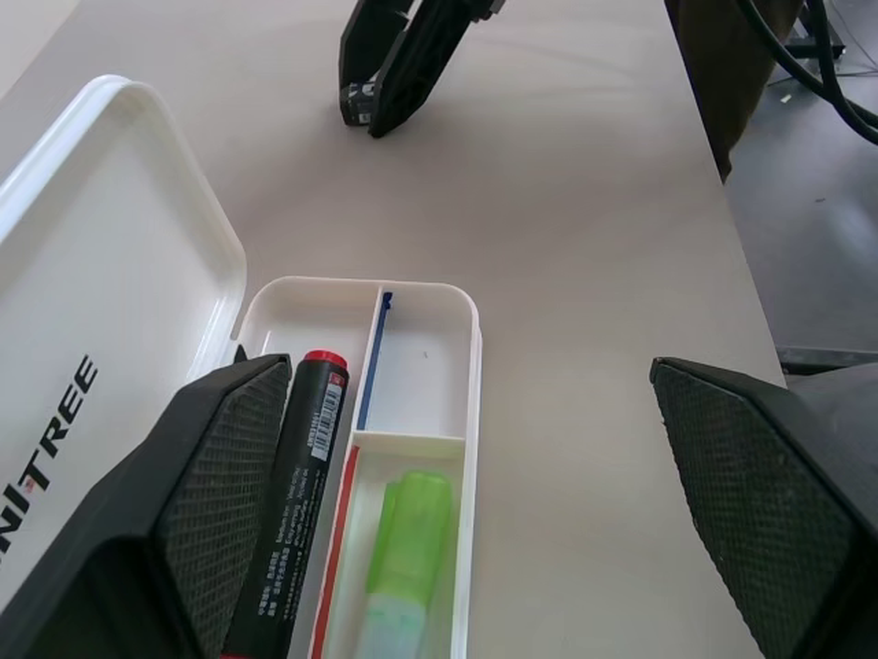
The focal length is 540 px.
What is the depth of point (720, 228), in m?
0.235
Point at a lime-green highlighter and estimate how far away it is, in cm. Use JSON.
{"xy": [401, 549], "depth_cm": 15.4}
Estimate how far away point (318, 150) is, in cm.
27.6
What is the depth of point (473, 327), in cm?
20.1
